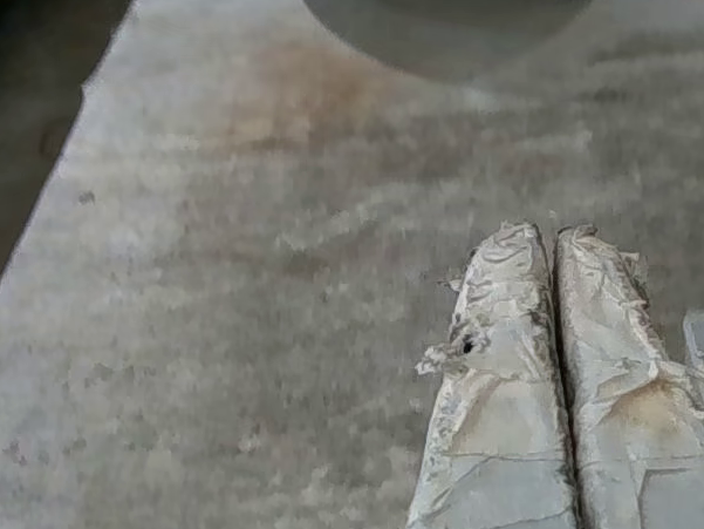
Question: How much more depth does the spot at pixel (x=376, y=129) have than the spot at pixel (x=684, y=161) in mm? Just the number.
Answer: 157

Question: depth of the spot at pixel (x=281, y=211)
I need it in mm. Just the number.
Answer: 1069

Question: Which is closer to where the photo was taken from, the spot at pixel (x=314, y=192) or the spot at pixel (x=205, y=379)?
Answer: spot at pixel (x=205, y=379)

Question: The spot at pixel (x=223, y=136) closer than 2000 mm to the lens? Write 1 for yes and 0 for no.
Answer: 1

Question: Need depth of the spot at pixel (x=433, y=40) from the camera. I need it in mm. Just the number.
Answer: 1261

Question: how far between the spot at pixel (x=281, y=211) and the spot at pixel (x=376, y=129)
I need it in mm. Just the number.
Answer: 196

